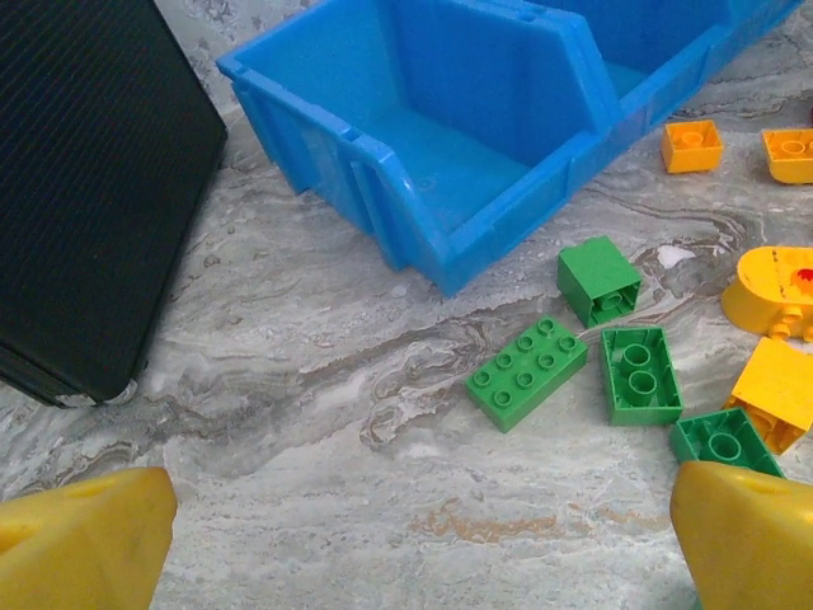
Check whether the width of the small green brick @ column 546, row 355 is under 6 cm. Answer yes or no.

yes

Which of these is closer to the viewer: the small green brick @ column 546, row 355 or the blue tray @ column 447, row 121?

the small green brick

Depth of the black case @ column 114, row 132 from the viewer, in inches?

roughly 13.2 in

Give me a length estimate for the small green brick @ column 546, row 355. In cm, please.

roughly 6.5 cm

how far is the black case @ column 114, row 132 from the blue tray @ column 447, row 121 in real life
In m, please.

roughly 0.260 m

